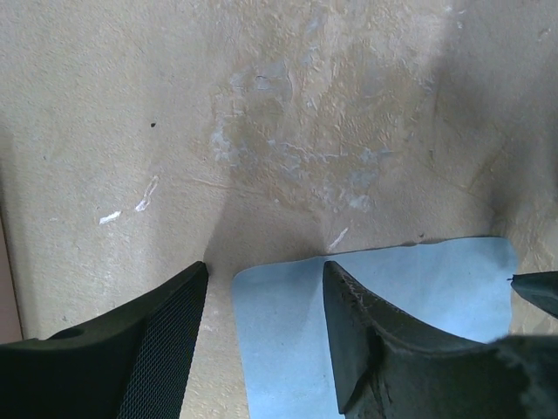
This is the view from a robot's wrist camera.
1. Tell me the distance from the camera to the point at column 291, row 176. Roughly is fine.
About 15 centimeters from the camera.
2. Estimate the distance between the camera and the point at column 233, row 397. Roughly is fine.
It's about 17 centimeters away.
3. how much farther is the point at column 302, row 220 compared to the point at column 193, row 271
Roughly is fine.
Looks like 2 centimeters.
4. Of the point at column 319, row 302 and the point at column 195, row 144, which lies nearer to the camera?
The point at column 195, row 144 is nearer.
